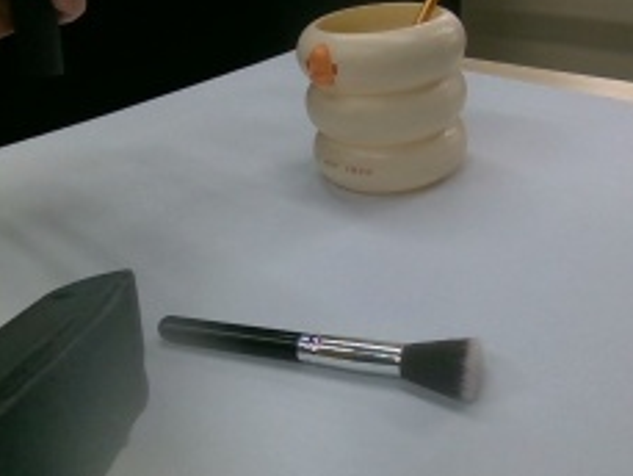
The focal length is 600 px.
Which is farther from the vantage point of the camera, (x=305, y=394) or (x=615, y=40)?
(x=615, y=40)

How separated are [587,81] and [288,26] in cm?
71.6

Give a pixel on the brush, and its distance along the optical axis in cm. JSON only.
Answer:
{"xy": [327, 350], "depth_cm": 25.1}

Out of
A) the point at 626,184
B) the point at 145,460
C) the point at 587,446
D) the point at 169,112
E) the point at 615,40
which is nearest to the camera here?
the point at 587,446

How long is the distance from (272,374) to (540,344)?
11.4 cm

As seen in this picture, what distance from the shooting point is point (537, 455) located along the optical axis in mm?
199

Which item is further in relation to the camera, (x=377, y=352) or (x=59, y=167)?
(x=59, y=167)

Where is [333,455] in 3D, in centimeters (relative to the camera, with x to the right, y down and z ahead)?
(0.6, 7.9, 21.6)

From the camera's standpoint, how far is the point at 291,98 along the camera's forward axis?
0.578 m

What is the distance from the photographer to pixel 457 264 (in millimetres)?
303

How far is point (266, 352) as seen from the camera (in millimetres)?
263

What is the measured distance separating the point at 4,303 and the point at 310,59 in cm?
21.6

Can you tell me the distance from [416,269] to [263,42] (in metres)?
0.917

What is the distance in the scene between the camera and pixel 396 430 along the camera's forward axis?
0.722 feet

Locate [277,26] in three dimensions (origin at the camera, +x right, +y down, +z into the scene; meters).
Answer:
(-0.069, -0.394, 1.140)

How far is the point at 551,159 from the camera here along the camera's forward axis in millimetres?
386

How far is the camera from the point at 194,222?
0.390 metres

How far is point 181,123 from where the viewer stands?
0.562 meters
